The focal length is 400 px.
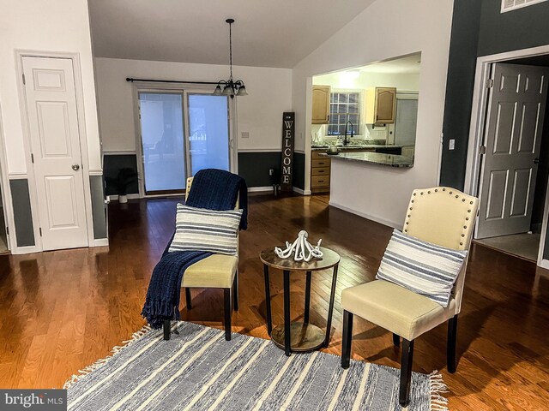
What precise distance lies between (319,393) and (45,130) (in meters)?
3.77

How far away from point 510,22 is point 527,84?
2.93 ft

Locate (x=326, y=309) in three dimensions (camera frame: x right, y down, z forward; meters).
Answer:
(0.39, 0.78, 2.97)

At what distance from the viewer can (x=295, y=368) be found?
2.24 meters

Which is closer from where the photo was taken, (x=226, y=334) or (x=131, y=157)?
(x=226, y=334)

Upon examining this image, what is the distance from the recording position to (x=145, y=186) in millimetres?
7379

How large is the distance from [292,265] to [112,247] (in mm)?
2963

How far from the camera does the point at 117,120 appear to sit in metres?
6.96

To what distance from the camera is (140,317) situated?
284 cm

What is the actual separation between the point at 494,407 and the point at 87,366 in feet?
7.08

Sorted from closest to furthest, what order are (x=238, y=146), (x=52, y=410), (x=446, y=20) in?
1. (x=52, y=410)
2. (x=446, y=20)
3. (x=238, y=146)

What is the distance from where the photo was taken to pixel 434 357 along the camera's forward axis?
236 centimetres

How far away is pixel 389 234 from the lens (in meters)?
4.96

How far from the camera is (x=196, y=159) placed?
763 centimetres

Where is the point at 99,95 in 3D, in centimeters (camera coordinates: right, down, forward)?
(-297, -188, 678)

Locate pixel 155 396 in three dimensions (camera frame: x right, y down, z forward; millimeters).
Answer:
(-601, 965, 2012)

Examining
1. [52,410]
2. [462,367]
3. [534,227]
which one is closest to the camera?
[52,410]

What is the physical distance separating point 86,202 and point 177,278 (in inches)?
98.7

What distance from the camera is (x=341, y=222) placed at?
5594mm

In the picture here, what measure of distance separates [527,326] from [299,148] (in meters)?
5.56

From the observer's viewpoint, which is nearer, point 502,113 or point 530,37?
point 530,37

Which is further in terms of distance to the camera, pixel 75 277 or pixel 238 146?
pixel 238 146

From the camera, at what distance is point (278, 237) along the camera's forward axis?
4.82 metres
